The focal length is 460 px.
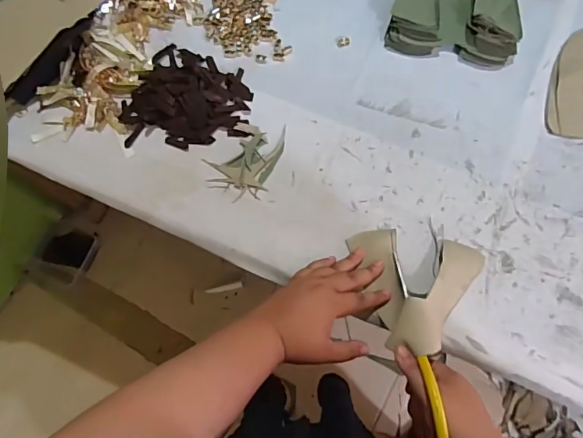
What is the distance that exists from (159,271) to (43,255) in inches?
14.21

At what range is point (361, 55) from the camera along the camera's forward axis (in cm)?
63.7

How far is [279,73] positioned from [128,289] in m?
0.929

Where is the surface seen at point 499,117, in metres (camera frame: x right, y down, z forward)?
(0.279, -0.137, 0.617)

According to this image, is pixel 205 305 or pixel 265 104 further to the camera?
pixel 205 305

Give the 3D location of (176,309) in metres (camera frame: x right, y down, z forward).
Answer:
(-0.330, 0.255, 1.313)

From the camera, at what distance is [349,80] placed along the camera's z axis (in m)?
0.629

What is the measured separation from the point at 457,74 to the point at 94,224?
108.4 centimetres

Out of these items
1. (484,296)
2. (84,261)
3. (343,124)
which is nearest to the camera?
(484,296)

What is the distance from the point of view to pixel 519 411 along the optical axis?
1.225 meters

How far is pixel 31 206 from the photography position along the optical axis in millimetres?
1265

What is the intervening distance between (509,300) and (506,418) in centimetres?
84.2

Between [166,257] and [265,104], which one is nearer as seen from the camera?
[265,104]

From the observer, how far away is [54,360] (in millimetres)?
1273

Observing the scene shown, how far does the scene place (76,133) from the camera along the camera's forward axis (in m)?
0.605

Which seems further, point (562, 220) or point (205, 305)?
point (205, 305)

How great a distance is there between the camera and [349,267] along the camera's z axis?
0.554m

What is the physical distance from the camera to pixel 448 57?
0.634 metres

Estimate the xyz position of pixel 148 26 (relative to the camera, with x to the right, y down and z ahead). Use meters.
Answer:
(-0.212, -0.283, 0.651)

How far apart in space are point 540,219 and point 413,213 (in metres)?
0.157

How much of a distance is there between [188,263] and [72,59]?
816mm

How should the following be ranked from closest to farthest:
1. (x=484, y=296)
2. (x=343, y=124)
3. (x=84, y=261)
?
(x=484, y=296) → (x=343, y=124) → (x=84, y=261)

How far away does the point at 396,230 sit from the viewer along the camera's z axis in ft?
1.882
